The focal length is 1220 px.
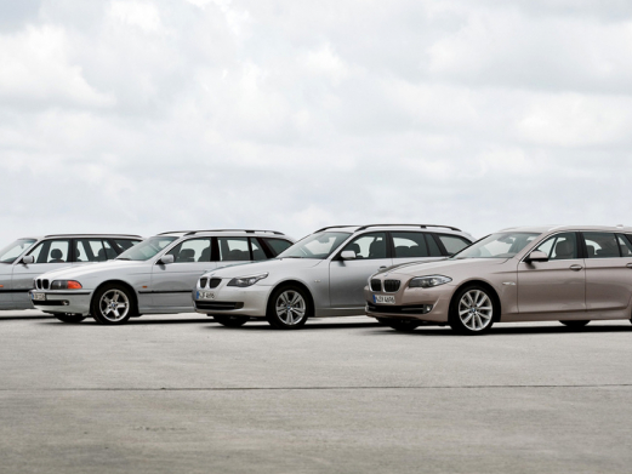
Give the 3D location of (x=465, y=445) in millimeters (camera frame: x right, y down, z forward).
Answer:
(973, 1361, 8023)

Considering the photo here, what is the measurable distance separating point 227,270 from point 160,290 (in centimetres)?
203

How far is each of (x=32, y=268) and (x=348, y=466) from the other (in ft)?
56.7

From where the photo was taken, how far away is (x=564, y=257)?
19.1 meters

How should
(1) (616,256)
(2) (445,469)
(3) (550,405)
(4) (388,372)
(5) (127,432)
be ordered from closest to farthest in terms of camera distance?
(2) (445,469) → (5) (127,432) → (3) (550,405) → (4) (388,372) → (1) (616,256)

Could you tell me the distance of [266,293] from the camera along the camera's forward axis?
779 inches

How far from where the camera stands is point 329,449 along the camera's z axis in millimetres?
7856

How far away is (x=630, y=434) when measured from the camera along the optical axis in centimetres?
856

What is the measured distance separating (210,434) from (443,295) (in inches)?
394

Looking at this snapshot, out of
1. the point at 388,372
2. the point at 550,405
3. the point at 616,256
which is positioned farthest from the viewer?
the point at 616,256

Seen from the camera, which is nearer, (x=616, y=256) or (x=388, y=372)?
(x=388, y=372)

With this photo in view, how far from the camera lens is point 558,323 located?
2247cm

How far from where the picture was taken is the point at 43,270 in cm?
2357

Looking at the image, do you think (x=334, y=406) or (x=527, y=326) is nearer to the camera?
(x=334, y=406)

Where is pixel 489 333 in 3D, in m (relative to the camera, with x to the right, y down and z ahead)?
(2.63, 1.47, 18.65)

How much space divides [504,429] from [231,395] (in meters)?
2.82

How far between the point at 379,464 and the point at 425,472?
0.34 m

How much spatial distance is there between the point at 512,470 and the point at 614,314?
41.5 feet

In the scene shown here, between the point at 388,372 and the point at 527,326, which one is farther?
the point at 527,326

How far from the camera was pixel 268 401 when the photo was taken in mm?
10232

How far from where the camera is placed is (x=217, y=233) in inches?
894

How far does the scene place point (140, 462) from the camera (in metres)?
7.36

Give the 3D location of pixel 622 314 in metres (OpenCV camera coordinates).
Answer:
(4.83, 1.22, 19.37)
